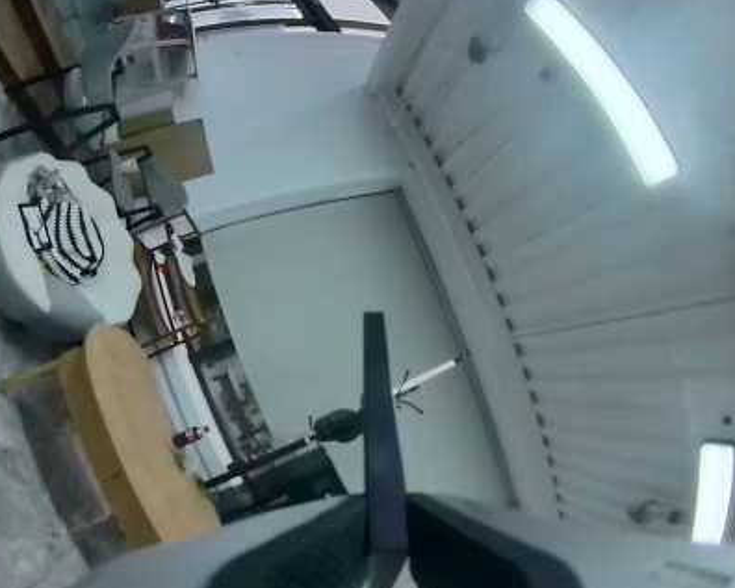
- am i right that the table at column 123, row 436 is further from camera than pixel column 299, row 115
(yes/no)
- No.
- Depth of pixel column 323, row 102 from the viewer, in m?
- It's roughly 2.492 metres from the lens.
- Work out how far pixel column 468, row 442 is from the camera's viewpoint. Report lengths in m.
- I'd estimate 2.167 metres.
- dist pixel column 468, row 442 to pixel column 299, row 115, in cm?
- roughly 328.6 centimetres
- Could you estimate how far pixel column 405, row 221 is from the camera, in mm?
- 2602 millimetres from the camera.
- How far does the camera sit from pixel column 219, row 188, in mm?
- Roughly 1978 millimetres.
